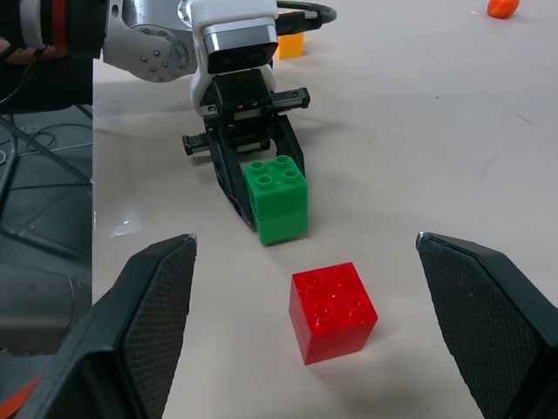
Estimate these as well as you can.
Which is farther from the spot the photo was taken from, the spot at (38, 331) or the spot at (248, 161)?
Probably the spot at (38, 331).
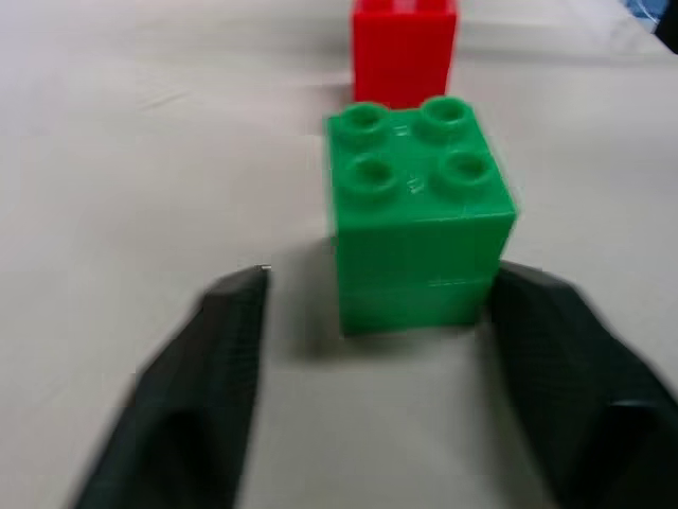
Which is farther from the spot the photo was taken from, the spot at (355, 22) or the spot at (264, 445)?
Probably the spot at (355, 22).
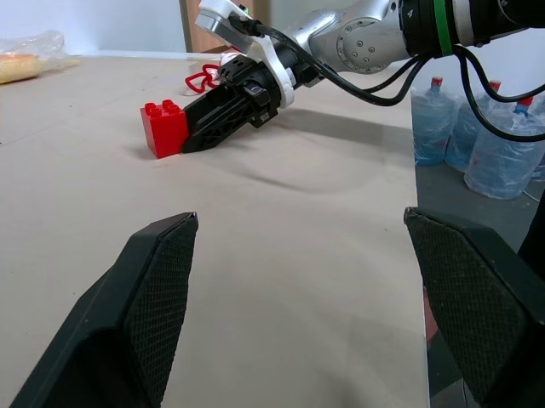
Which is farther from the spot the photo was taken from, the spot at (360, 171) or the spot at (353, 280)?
Probably the spot at (360, 171).
